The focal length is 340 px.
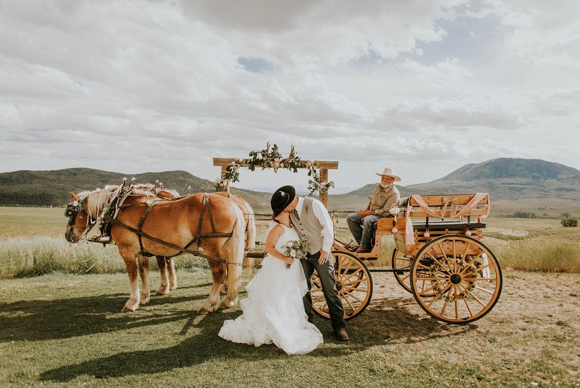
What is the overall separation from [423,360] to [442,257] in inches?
78.7

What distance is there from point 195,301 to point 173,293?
92cm

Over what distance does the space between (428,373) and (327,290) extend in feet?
5.34

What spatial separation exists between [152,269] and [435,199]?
8511 mm

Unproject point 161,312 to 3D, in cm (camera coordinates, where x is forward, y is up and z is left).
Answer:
(618, -218, 236)

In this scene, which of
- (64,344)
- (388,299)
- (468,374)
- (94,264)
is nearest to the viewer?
(468,374)

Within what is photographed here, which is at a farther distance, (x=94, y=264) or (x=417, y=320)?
(x=94, y=264)

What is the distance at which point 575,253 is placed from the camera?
977 centimetres

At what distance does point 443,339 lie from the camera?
16.4 feet

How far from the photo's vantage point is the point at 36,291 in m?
7.47

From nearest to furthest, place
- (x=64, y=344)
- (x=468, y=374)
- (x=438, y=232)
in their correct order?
(x=468, y=374) → (x=64, y=344) → (x=438, y=232)

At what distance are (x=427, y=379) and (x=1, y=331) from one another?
6.22 metres

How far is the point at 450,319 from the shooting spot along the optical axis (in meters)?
5.40

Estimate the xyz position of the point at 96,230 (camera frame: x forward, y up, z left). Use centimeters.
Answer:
(700, -77, 403)

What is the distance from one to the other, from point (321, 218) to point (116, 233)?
161 inches

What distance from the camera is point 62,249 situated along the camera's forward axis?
10.3 metres

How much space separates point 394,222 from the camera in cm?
570

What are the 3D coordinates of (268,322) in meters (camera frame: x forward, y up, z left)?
(4.67, -1.78, 0.30)

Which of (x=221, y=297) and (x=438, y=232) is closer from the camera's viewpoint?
(x=438, y=232)

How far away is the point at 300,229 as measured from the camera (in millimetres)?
4855

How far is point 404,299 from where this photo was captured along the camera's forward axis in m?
7.02

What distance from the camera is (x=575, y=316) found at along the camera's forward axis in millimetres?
6008

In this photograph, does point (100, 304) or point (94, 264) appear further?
point (94, 264)
